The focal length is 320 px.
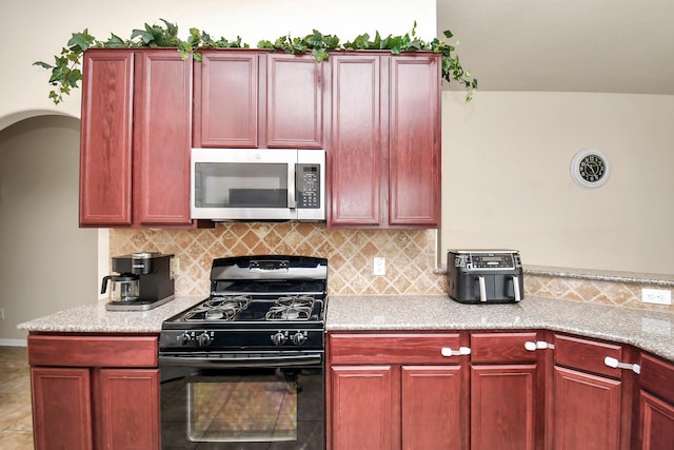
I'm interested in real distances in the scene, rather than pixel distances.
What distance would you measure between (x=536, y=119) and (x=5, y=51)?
4.84m

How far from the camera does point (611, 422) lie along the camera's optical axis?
1416 millimetres

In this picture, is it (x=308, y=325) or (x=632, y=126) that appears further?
(x=632, y=126)

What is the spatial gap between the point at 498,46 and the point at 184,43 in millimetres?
2548

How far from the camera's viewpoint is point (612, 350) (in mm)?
1425

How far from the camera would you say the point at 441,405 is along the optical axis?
1593mm

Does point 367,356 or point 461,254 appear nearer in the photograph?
point 367,356

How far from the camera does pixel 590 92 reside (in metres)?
3.69

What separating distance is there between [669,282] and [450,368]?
1.30m

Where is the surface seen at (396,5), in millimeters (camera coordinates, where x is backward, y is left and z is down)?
(-2264, -417, -1536)

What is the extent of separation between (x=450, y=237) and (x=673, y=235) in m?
2.52

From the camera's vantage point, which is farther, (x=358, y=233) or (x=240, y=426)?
(x=358, y=233)

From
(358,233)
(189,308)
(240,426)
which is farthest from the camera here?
(358,233)

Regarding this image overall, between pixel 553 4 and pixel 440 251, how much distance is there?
7.55 feet

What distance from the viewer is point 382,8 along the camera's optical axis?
7.43ft

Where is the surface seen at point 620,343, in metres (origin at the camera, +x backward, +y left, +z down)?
(-1.42, -1.24, 0.52)

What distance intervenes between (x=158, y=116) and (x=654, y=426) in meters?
2.79

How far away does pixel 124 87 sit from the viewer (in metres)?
1.89

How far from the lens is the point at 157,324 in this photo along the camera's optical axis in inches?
63.9

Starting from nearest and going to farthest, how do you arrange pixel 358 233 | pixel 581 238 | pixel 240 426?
1. pixel 240 426
2. pixel 358 233
3. pixel 581 238

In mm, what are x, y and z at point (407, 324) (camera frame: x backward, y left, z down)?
(-1613, -350, 495)

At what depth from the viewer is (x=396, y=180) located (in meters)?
1.93

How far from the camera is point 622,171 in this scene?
368 cm
